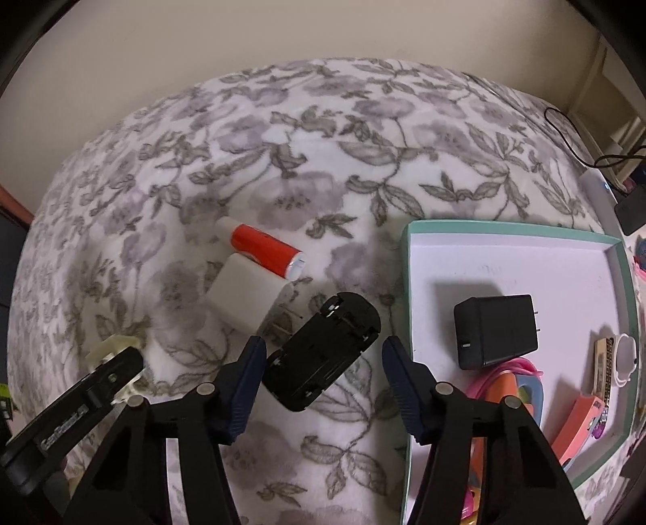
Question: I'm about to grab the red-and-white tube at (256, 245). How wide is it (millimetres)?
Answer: 19 millimetres

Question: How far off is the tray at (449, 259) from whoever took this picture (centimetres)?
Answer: 15.6 centimetres

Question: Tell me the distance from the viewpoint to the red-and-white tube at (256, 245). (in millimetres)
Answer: 153 millimetres

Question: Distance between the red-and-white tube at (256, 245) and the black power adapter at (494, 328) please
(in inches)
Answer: 6.0 inches

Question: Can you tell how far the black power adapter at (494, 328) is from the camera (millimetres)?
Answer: 112 millimetres

